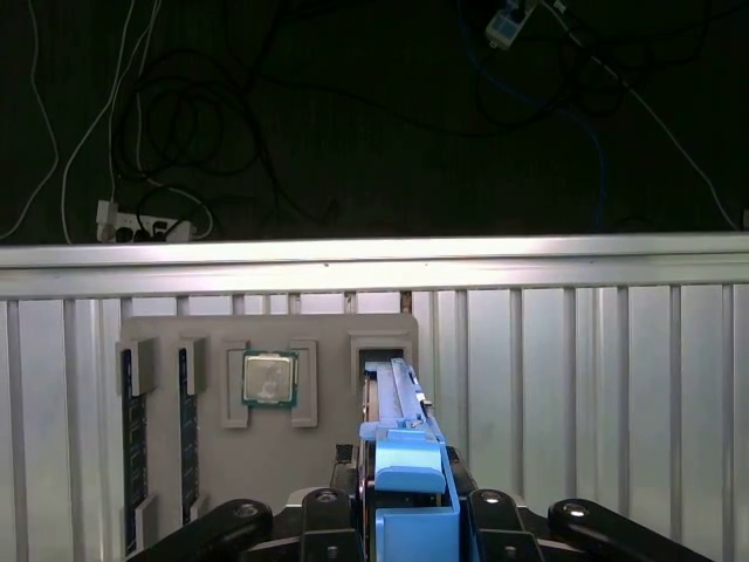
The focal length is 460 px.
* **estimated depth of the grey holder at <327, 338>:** 321 mm.
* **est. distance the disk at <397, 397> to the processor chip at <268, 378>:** 150 mm.
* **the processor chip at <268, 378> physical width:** 36 mm.
